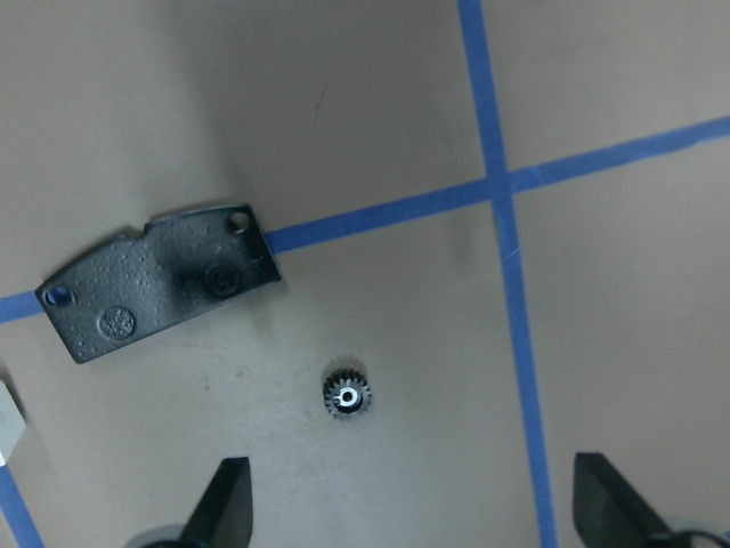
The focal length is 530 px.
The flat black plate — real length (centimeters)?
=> 9.1cm.
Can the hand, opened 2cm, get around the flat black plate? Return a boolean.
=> False
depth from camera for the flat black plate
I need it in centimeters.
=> 21.5cm.
